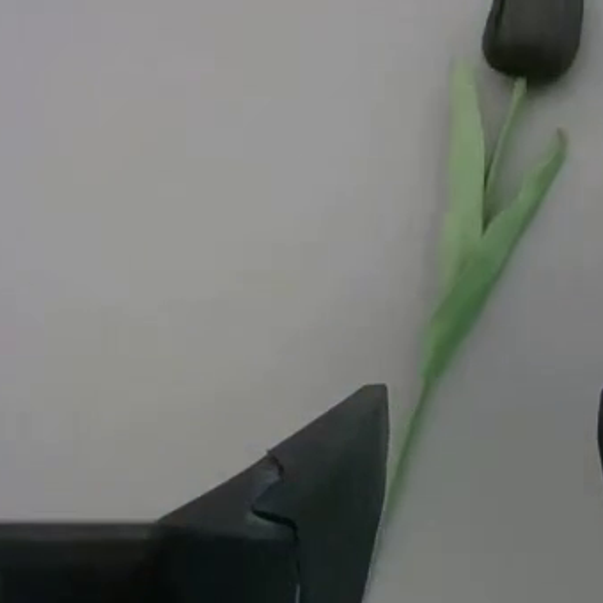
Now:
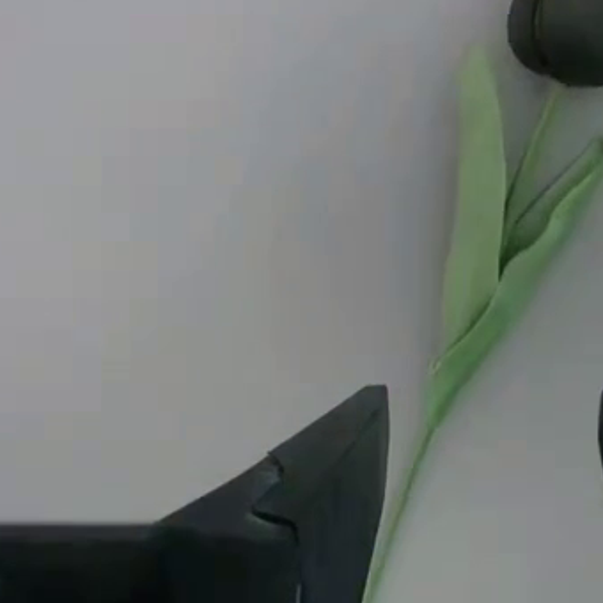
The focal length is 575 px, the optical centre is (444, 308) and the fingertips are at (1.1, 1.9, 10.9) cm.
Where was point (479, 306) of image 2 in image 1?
[465, 257]
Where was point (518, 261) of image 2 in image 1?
[498, 221]
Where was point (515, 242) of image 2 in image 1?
[494, 205]
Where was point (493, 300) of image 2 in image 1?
[477, 251]
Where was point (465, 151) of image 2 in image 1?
[451, 133]
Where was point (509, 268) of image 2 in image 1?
[490, 227]
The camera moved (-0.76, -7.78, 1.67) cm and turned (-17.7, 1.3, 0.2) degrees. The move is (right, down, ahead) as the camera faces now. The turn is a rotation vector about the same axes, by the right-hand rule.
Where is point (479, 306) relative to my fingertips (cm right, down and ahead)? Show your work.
Same point in image 1: (465, 257)
Lens distortion: small
Without the rotation = (465, 257) rotated by (17.7, -1.3, -0.2) degrees = (452, 67)
Parallax in y = 67 − 306 = -239 px
Pixels from centre = 67 − 308 = -241 px
Depth = (focal length × move down − pixels from centre × move ahead) ÷ parallax = (575 × (-7.78) − (-241) × 1.67) ÷ (-239) = (-4473.5 − (-402.47)) ÷ (-239) = -4071.03 ÷ (-239) = 17.0 cm
Right of the camera = (x − centre x) × depth ÷ focal length = (479 − 444) × 17.0 ÷ 575 = 1.0 cm
Down from the camera = (y − centre y) × depth ÷ focal length = (306 − 308) × 17.0 ÷ 575 = -0.1 cm
From the fingertips = (right, down, depth) − fingertips = (1.0, -0.1, 17.0) − (1.1, 1.9, 10.9) = (-0.1, -2.0, 6.1) cm
Would closing now pinch that exact spot? no
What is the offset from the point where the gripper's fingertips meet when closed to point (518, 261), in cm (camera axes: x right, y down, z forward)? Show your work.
Same point in image 1: (498, 221)
Lens distortion: small
Without the rotation = (498, 221) rotated by (17.7, -1.3, -0.2) degrees = (489, 24)
Parallax in y = 24 − 261 = -237 px
Pixels from centre = 24 − 308 = -284 px
Depth = (focal length × move down − pixels from centre × move ahead) ÷ parallax = (575 × (-7.78) − (-284) × 1.67) ÷ (-237) = (-4473.5 − (-474.28)) ÷ (-237) = -3999.22 ÷ (-237) = 16.9 cm
Right of the camera = (x − centre x) × depth ÷ focal length = (518 − 444) × 16.9 ÷ 575 = 2.2 cm
Down from the camera = (y − centre y) × depth ÷ focal length = (261 − 308) × 16.9 ÷ 575 = -1.4 cm
From the fingertips = (right, down, depth) − fingertips = (2.2, -1.4, 16.9) − (1.1, 1.9, 10.9) = (1.1, -3.3, 6.0) cm
Would closing now pinch that exact spot? no
